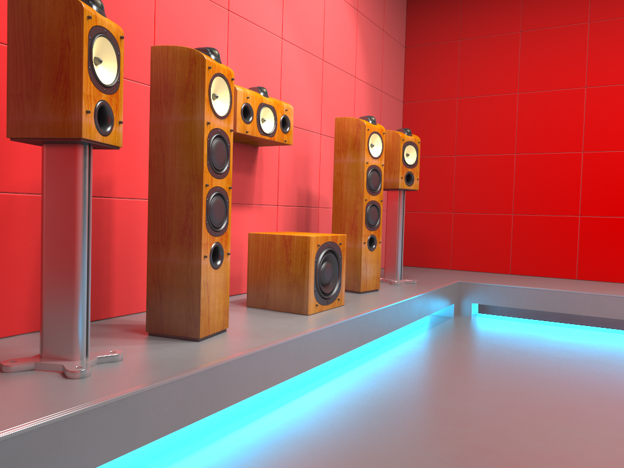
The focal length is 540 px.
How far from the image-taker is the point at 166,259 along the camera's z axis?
1.93 meters

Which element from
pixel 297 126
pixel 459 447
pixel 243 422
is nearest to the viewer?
pixel 459 447

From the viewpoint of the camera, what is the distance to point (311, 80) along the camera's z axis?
11.6ft

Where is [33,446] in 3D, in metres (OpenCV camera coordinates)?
(-0.58, 0.45, 1.13)

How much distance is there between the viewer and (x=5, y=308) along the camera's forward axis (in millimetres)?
1866

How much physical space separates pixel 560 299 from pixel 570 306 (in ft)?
0.23

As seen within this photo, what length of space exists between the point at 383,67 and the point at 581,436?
3.45 metres

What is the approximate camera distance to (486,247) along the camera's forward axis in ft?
15.1

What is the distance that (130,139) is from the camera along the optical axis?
2.29m

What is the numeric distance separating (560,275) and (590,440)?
279cm

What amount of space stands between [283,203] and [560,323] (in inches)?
82.4

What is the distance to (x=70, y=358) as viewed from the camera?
1.54 m

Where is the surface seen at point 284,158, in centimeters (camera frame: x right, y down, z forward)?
(-17, -46, 332)

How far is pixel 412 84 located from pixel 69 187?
3.94 m

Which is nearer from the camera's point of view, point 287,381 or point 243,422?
point 243,422

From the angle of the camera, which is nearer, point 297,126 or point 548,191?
point 297,126

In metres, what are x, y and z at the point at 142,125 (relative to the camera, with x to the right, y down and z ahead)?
(-0.74, -0.47, 2.35)

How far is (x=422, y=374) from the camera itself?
96.0 inches

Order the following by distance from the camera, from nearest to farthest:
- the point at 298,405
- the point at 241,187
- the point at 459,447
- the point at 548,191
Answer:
the point at 459,447, the point at 298,405, the point at 241,187, the point at 548,191

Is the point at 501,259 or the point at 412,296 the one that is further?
the point at 501,259

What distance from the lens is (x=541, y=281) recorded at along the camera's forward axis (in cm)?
408

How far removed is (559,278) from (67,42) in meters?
3.96

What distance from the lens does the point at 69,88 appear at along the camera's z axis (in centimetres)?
143
